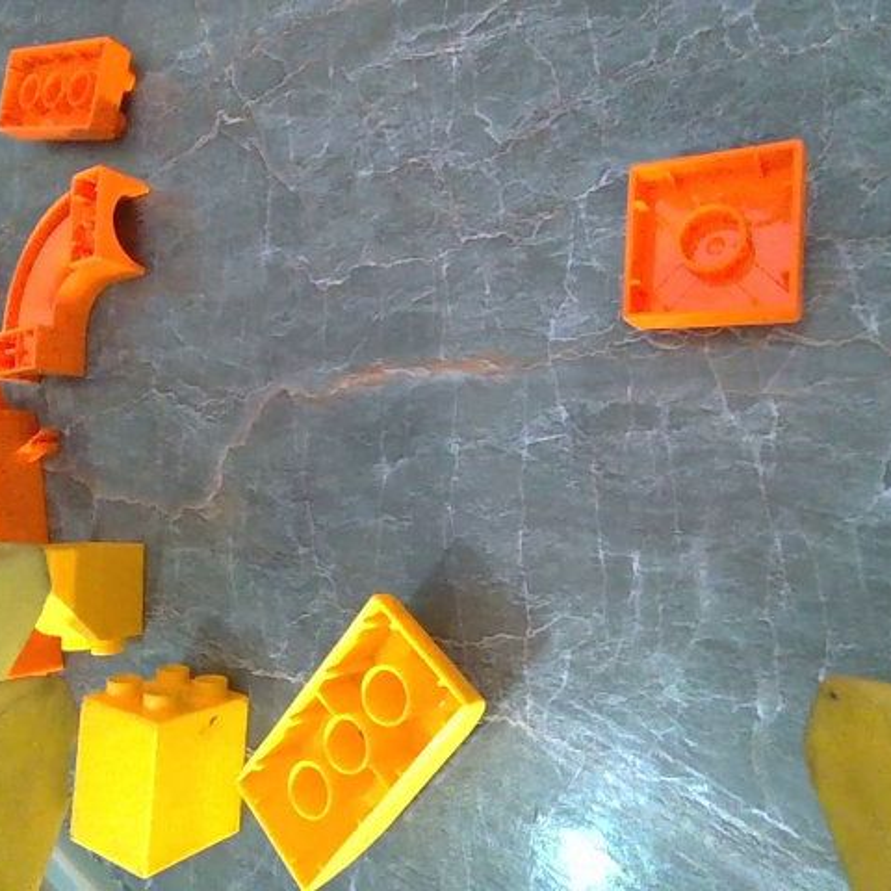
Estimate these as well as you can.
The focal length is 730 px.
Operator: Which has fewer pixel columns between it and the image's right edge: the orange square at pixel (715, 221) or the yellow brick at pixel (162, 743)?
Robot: the orange square
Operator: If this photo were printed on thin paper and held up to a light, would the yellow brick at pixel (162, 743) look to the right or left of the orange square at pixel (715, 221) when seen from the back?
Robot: right
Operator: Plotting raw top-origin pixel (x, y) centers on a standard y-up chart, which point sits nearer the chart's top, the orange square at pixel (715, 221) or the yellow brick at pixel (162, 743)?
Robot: the yellow brick
